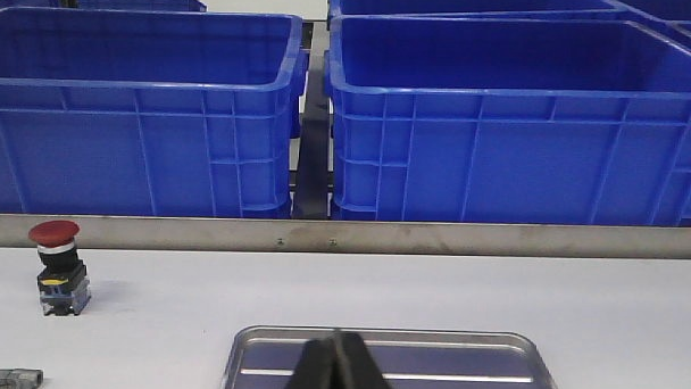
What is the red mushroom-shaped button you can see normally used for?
It is normally pressed to stop a machine quickly in an emergency.
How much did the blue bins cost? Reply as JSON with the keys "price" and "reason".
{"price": null, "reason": "I can't tell what the bins cost from the photo."}
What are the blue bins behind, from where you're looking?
The blue bins are behind the long grey metal rail at the back of the white table.
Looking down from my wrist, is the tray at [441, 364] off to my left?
no
